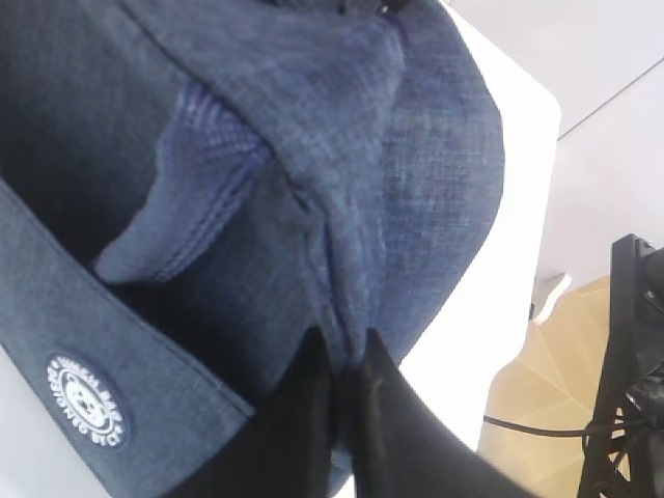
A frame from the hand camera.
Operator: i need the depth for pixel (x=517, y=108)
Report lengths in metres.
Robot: 0.659
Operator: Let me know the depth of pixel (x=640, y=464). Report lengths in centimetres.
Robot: 47.7
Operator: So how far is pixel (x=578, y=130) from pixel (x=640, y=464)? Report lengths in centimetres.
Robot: 100.2
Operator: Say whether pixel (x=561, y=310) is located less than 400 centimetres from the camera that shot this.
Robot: Yes
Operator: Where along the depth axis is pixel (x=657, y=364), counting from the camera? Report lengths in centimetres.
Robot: 48.9
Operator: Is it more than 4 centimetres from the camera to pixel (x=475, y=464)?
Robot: Yes
